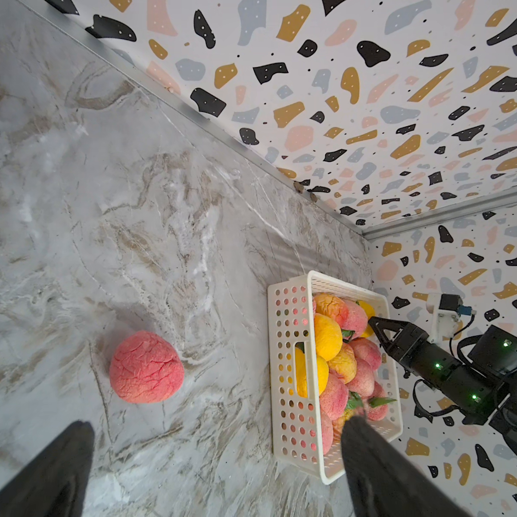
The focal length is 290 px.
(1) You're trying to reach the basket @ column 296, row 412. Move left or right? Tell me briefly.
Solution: Looks like right.
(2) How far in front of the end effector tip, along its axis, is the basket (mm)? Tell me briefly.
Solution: Roughly 200mm ahead of the tips.
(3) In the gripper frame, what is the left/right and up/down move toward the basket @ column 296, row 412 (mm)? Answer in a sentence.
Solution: Move the gripper 104mm right and 244mm down.
